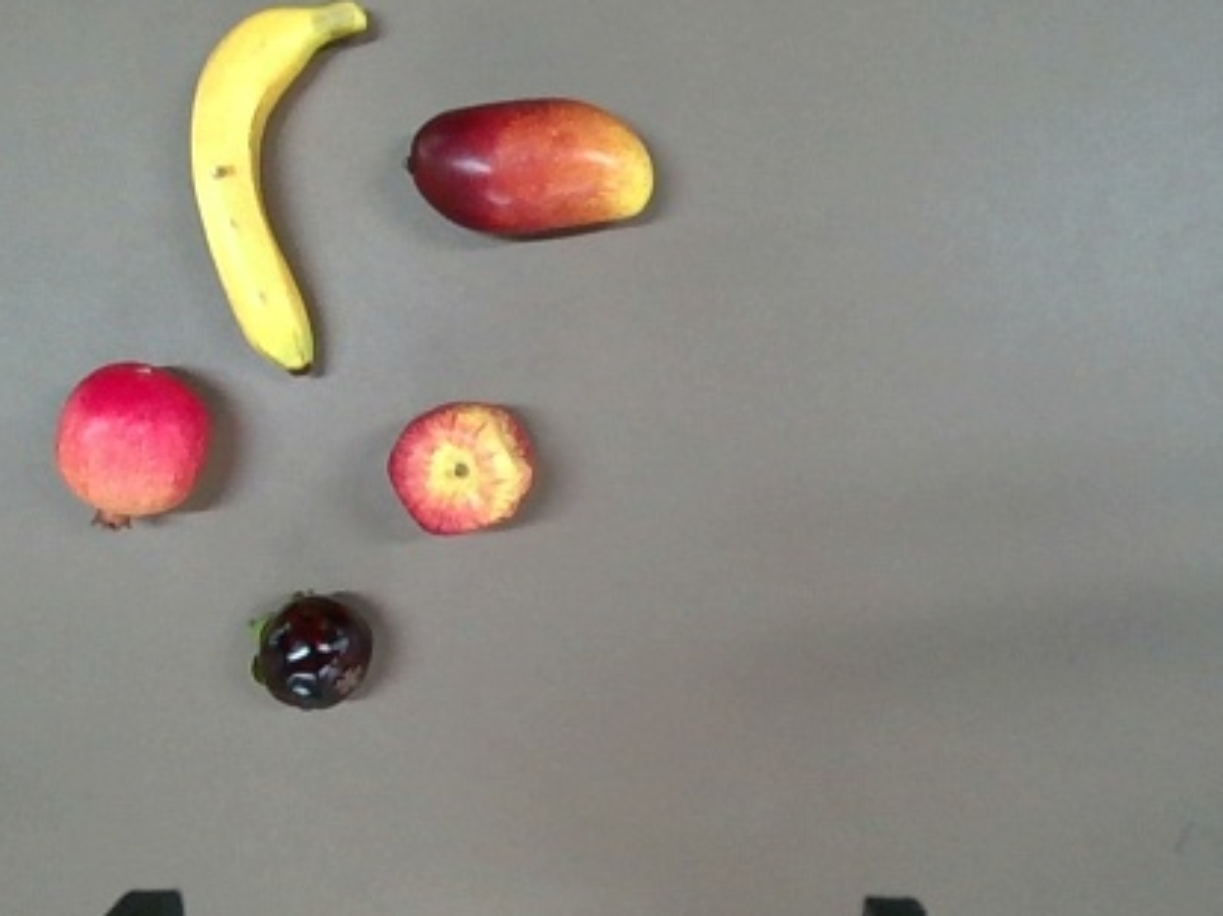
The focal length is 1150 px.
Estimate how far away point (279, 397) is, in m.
0.629
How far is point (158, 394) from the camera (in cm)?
57.9
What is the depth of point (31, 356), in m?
0.628
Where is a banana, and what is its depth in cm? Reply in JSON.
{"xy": [252, 66], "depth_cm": 58.0}
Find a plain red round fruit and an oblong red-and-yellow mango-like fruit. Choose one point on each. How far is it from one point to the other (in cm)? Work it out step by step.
Plain red round fruit: at (134, 424), depth: about 56.9 cm
Oblong red-and-yellow mango-like fruit: at (530, 163), depth: about 56.1 cm
Difference across the image: about 23.5 cm
Depth difference = 56.9 - 56.1 = 0.8 cm
Distance = sqrt(difference across the image^2 + depth difference^2) = sqrt(23.5^2 + 0.8^2) = 23.5 cm
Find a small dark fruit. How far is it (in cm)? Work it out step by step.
Location: (311, 645)
Edges: (259, 646), (371, 655)
Apparent span = sqrt((371 - 259)^2 + (655 - 646)^2) = 112 px
Physical span: about 5.8 cm
Distance from the camera = focal length * physical span / apparent span = 1150 * 5.8 / 112 = 59.6 cm
